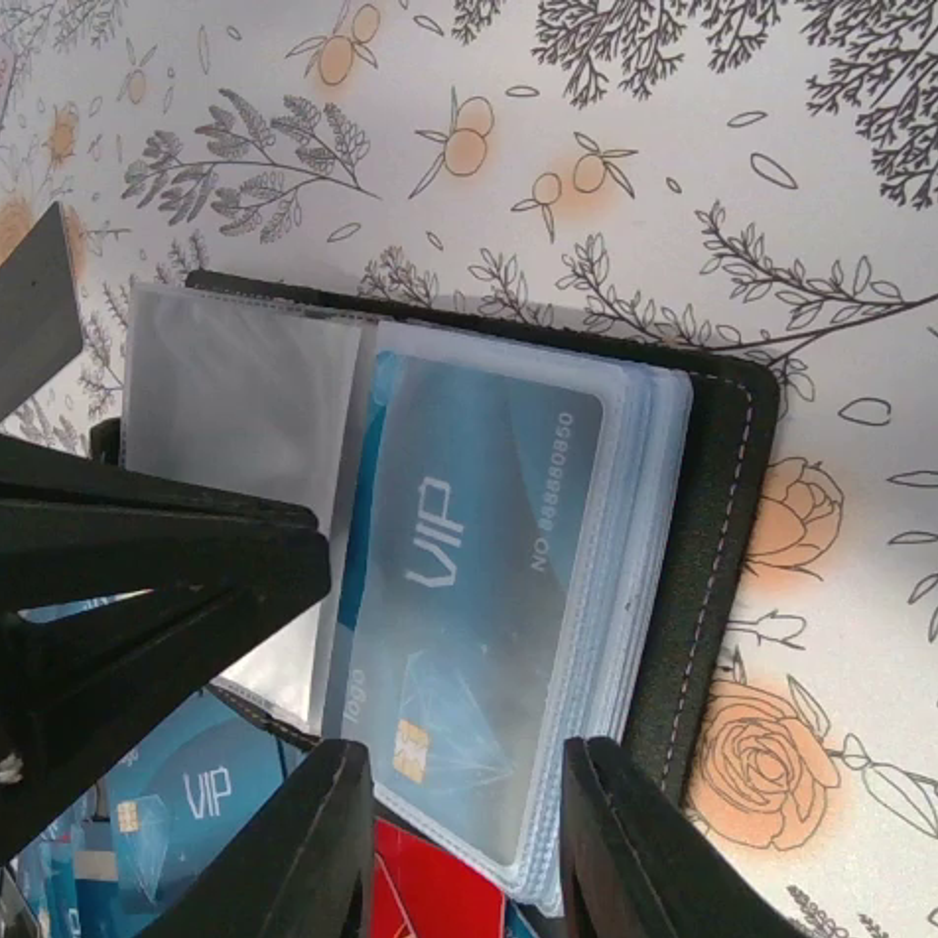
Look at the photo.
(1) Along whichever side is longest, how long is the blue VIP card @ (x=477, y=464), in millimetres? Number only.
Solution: 85
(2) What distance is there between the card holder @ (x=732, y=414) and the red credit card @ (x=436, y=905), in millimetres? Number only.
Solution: 112
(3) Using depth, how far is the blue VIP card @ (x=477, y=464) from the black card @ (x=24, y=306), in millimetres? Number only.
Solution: 224
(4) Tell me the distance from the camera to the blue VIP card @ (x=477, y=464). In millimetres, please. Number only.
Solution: 152
